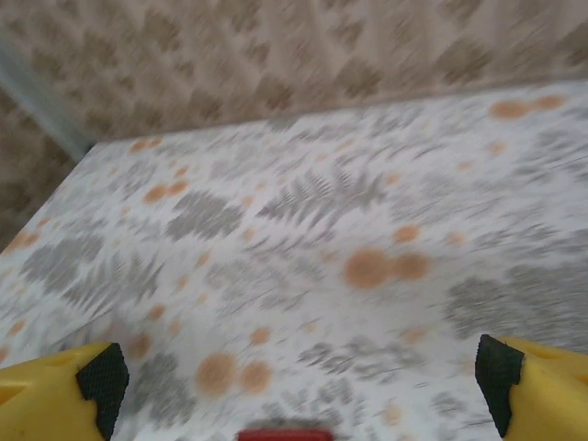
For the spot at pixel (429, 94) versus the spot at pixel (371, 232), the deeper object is the spot at pixel (429, 94).
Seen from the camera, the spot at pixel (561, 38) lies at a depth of 422 mm.
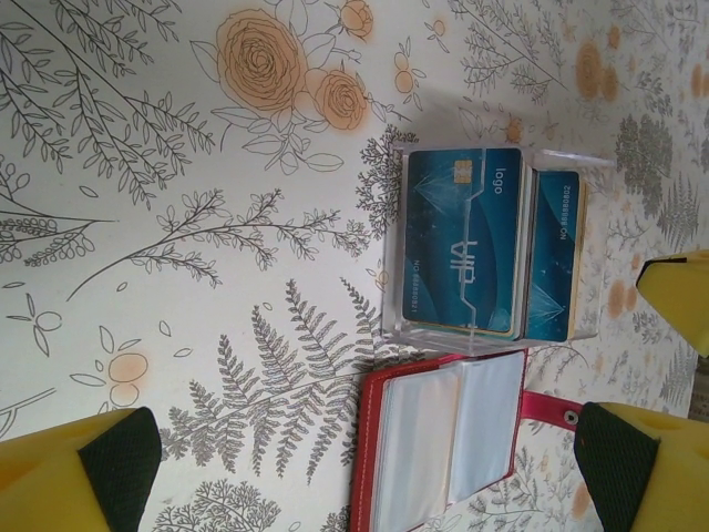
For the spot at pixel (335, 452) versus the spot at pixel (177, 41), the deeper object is the spot at pixel (335, 452).
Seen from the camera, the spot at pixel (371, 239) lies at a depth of 221 mm.
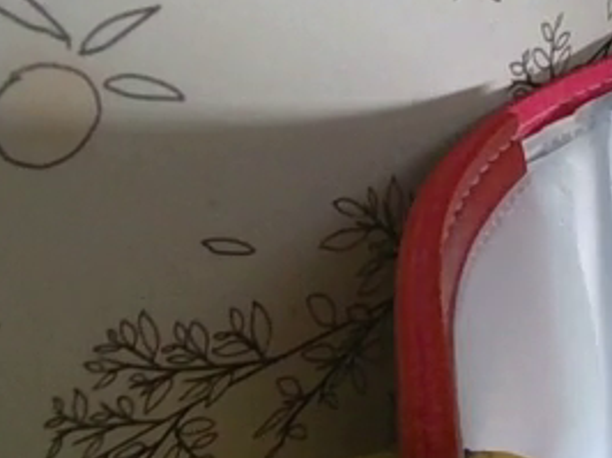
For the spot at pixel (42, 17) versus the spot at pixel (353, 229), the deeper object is the spot at pixel (353, 229).
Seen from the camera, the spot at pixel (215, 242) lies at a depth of 82 mm.
